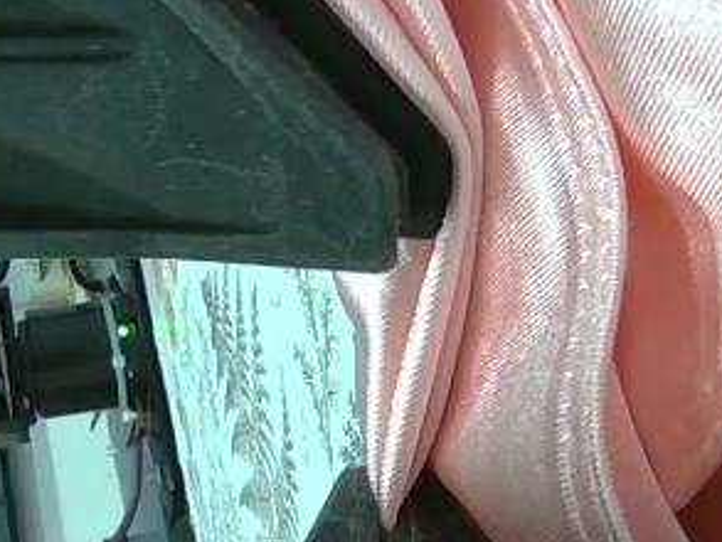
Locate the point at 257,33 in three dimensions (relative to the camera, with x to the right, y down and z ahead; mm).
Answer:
(-10, -23, 99)

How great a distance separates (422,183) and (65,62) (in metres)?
0.041

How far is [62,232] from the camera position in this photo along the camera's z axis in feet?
0.371

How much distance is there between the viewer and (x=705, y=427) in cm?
8.9

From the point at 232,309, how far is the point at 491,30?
214 millimetres

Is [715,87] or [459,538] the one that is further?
[459,538]

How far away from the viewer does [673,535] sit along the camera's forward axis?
0.090 meters

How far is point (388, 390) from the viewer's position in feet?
0.378

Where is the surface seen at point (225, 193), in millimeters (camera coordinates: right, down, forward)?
(-14, -8, 105)

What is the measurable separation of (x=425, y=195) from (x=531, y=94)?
1.6cm

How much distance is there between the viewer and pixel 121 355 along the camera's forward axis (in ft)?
1.766

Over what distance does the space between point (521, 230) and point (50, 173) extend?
55 millimetres

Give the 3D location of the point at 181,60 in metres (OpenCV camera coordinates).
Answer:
(-0.018, -0.021, 0.102)

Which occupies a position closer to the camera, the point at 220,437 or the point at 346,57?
the point at 346,57

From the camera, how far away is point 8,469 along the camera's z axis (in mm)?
2327

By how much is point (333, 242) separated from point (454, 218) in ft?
0.050

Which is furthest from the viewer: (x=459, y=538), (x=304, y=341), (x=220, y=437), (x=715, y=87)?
(x=220, y=437)

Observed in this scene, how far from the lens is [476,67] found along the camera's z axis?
109 millimetres

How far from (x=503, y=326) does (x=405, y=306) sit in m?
0.013

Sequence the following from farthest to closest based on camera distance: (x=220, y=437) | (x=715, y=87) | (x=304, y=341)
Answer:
(x=220, y=437)
(x=304, y=341)
(x=715, y=87)

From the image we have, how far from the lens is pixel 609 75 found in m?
0.096

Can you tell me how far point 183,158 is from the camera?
0.106 m
